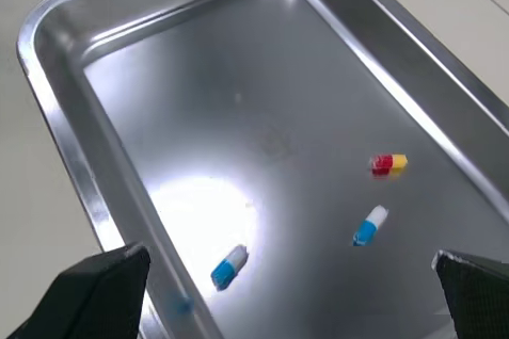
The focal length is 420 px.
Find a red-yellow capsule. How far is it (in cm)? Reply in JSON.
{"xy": [384, 164], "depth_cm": 23.0}
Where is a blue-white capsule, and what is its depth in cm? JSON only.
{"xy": [375, 219], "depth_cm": 21.9}
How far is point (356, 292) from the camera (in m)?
0.203
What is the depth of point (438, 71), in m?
0.230
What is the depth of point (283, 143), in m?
0.240
